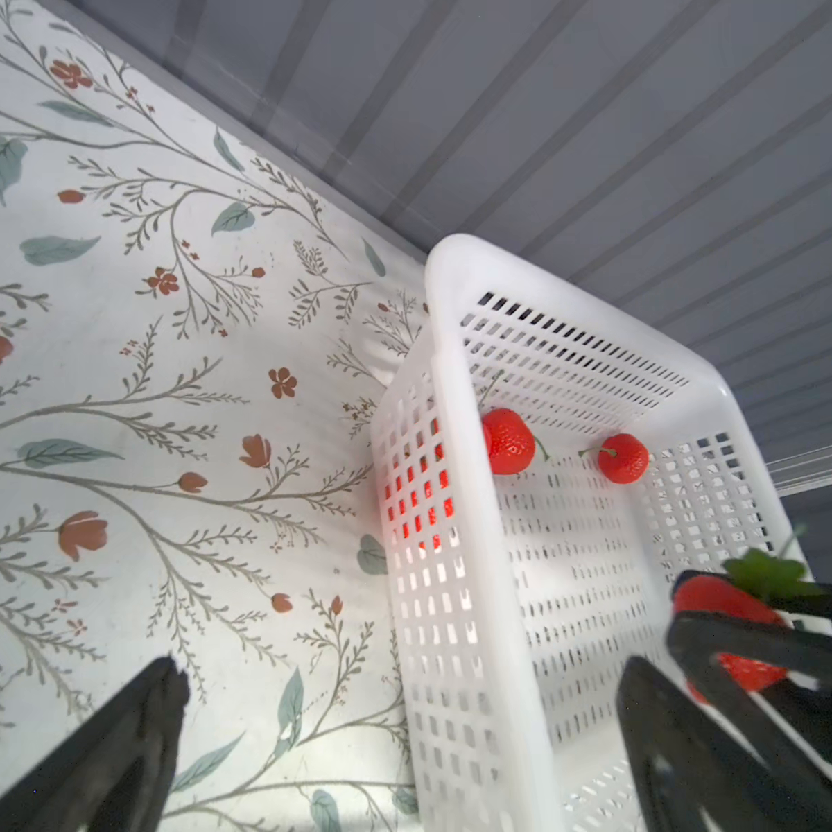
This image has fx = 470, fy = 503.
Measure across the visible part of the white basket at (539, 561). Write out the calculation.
Real size ≈ 26.6 cm
Edge pixels: (416, 777), (644, 324)
Apparent size = √((644 - 416)² + (777 - 324)²) = 507 px
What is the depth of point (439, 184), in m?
0.36
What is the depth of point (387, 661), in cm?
22.5
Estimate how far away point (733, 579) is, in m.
0.17
